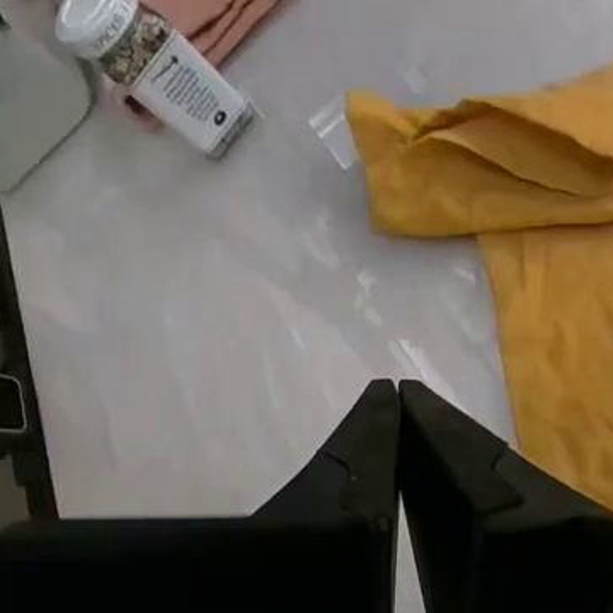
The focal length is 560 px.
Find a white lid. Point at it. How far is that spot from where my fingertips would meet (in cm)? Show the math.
Where the fingertips would meet: pixel (403, 403), depth ≈ 10.9 cm
White lid: pixel (91, 34), depth ≈ 26.6 cm
Ahead = object depth − fingertip depth = 26.6 − 10.9 = 15.7 cm
Right of the fingertips ≈ -13.6 cm
Down from the fingertips ≈ -15.2 cm
Straight-line distance = √(ahead² + right² + down²) = √(15.7² + (-13.6)² + (-15.2)²) = 25.7 cm
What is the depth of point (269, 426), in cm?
27.3
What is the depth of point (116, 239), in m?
0.376
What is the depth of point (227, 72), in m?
0.379
